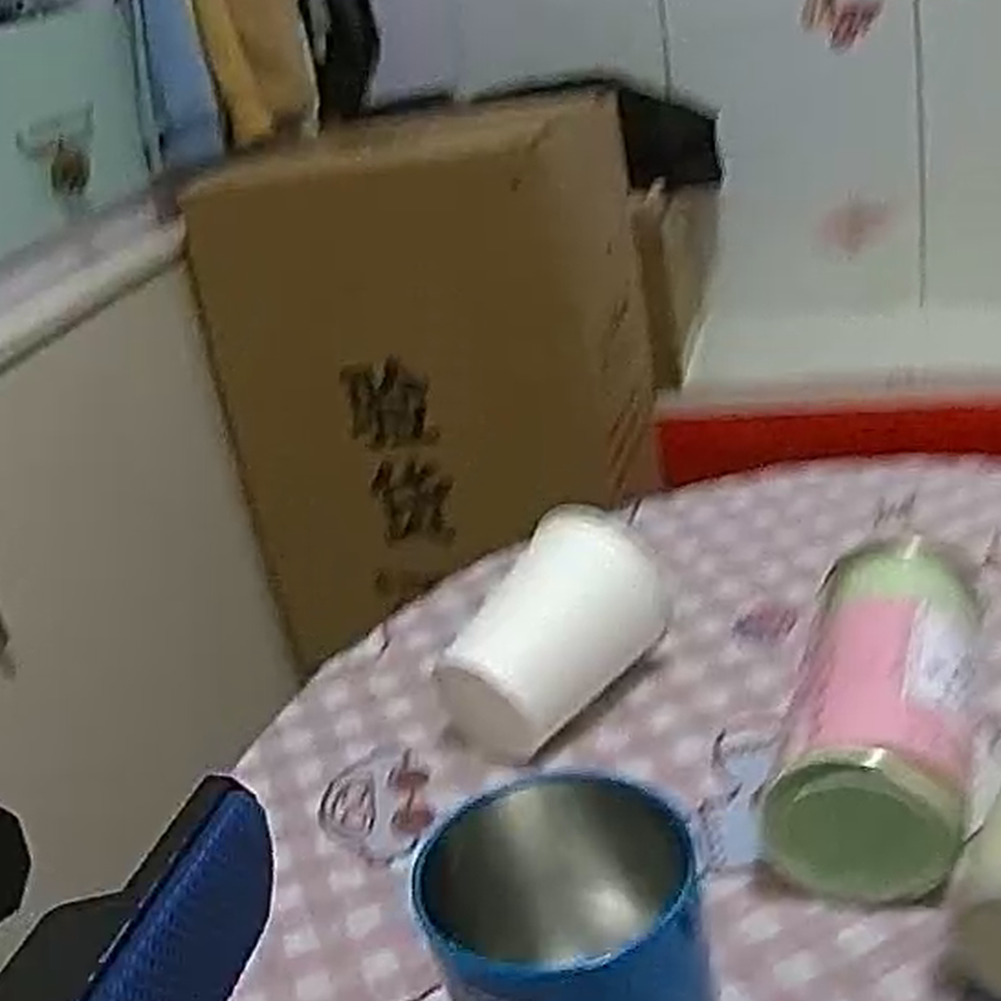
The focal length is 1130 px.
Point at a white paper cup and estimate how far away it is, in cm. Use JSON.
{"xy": [585, 600], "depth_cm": 45.4}
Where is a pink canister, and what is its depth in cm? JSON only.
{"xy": [880, 725], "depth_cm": 34.3}
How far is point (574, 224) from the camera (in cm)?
116.8
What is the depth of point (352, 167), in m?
1.09
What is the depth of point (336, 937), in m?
0.37
